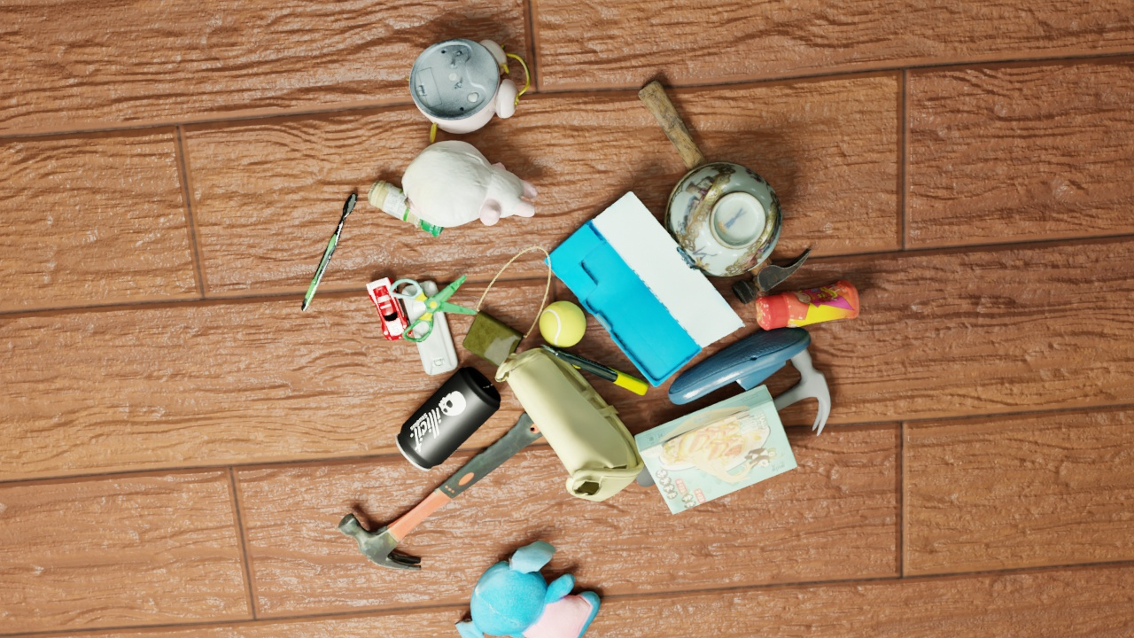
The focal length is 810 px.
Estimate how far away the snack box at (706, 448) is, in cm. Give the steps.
Opposite edges: (649, 473), (782, 422)
Real span ≈ 19.9 cm
Apparent span = √((782 - 649)² + (473 - 422)²) = 142 px
Distance = focal length × real span / apparent span = 810 × 19.9 / 142 = 113.5 cm
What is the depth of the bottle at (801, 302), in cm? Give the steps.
Opposite edges: (756, 313), (859, 297)
Real span ≈ 14.4 cm
Apparent span = √((859 - 756)² + (313 - 297)²) = 104 px
Distance = focal length × real span / apparent span = 810 × 14.4 / 104 = 112.2 cm
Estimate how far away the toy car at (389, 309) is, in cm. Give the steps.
Opposite edges: (378, 279), (400, 339)
Real span ≈ 9.0 cm
Apparent span = √((400 - 378)² + (339 - 279)²) = 64 px
Distance = focal length × real span / apparent span = 810 × 9.0 / 64 = 113.9 cm
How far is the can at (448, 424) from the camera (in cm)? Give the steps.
Opposite edges: (406, 459), (488, 379)
Real span ≈ 16.2 cm
Apparent span = √((488 - 406)² + (459 - 379)²) = 115 px
Distance = focal length × real span / apparent span = 810 × 16.2 / 115 = 114.1 cm
